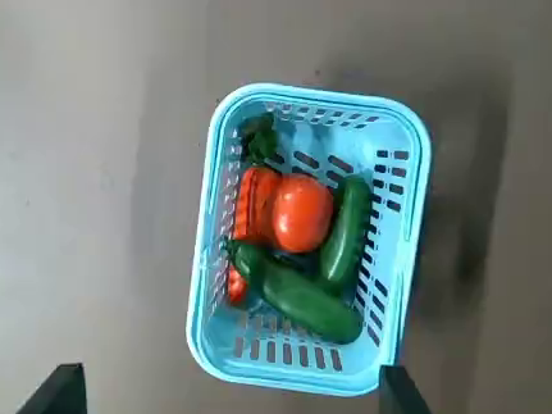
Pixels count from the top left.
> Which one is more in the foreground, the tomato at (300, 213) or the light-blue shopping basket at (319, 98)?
light-blue shopping basket
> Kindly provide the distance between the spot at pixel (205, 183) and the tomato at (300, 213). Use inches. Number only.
5.0
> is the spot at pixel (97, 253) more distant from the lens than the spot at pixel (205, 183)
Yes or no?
yes
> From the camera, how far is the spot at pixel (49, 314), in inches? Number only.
24.2
